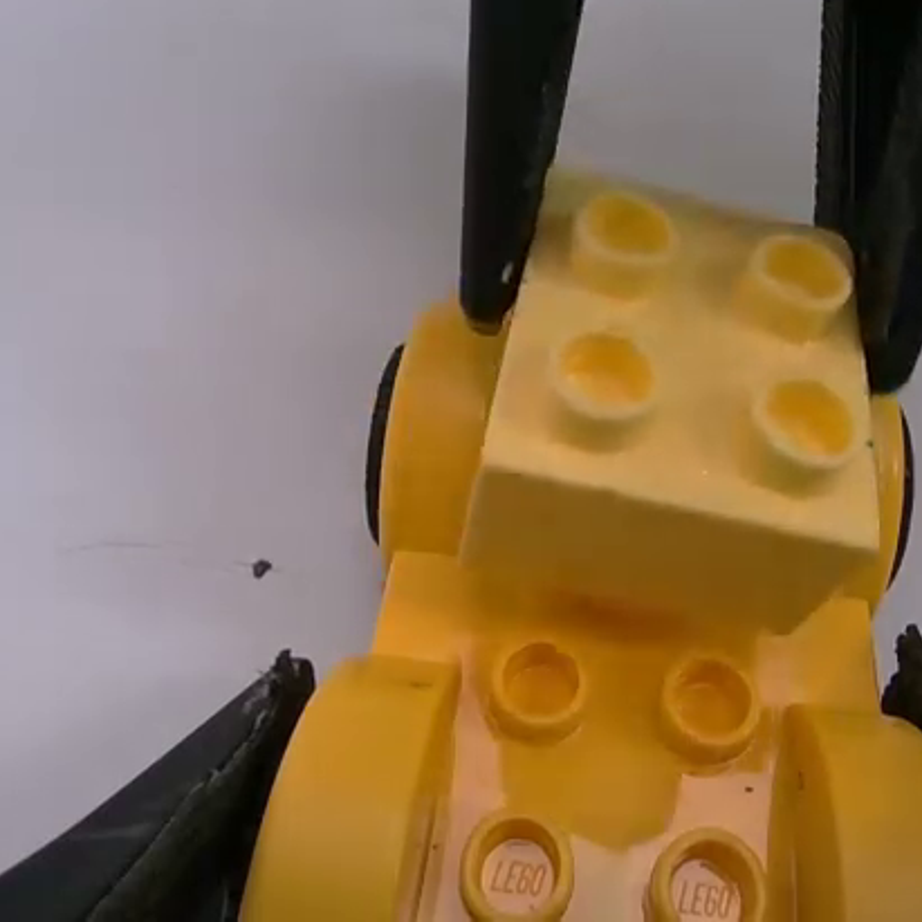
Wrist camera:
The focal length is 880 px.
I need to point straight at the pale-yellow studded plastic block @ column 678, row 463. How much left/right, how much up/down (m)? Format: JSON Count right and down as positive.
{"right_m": 0.008, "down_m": -0.034}
